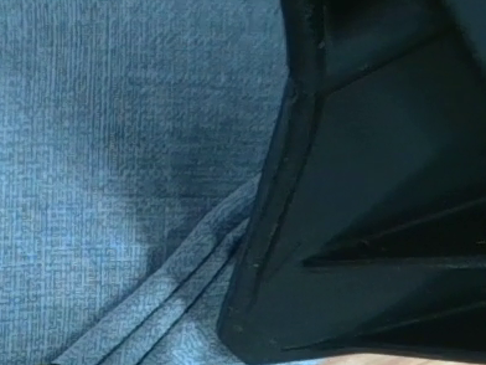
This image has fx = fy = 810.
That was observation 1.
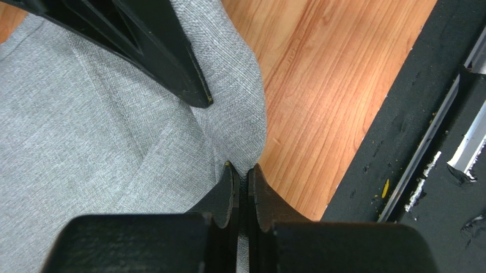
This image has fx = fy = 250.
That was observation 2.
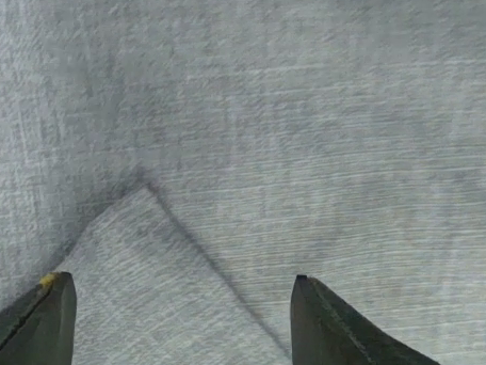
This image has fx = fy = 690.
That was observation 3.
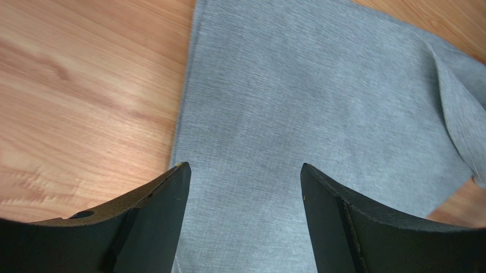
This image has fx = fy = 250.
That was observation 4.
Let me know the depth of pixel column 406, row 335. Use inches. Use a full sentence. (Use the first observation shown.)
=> The camera is separated from pixel column 406, row 335 by 5.5 inches.
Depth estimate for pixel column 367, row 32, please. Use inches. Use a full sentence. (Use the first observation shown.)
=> From where the picture was taken, pixel column 367, row 32 is about 3.8 inches away.
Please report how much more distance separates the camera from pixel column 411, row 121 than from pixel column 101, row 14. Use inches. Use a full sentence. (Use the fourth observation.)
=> The distance from the camera to pixel column 411, row 121 minus the distance to pixel column 101, row 14 comes out to 3.7 inches.
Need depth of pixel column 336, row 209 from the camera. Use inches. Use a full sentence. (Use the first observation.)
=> The distance from the camera to pixel column 336, row 209 is 4.9 inches.
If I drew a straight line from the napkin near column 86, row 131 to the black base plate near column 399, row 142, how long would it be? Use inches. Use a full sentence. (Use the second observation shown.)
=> From the napkin near column 86, row 131 to the black base plate near column 399, row 142 it is 8.3 inches.
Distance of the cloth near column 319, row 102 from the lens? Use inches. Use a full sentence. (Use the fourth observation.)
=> From where the picture was taken, the cloth near column 319, row 102 is about 9.0 inches away.
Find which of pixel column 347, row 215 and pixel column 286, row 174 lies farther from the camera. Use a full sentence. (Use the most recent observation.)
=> Checking pixel column 347, row 215 against pixel column 286, row 174, the farther from the camera turns out to be pixel column 286, row 174.
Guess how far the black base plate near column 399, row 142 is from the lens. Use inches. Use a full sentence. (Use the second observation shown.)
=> The black base plate near column 399, row 142 is at a depth of 6.4 inches.
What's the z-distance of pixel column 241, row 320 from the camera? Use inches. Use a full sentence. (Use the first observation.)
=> Pixel column 241, row 320 has a depth from the camera of 5.9 inches.
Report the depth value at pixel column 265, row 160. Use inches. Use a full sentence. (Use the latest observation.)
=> Looking through the camera, pixel column 265, row 160 is about 9.0 inches away.
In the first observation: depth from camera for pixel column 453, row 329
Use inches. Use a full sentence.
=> Along the camera's viewing axis, pixel column 453, row 329 is 5.3 inches out.
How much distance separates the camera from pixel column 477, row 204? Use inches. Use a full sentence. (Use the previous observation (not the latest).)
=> The camera's distance to pixel column 477, row 204 comes out to 8.2 inches.
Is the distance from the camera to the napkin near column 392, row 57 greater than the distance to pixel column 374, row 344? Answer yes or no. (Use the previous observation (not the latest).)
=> Yes
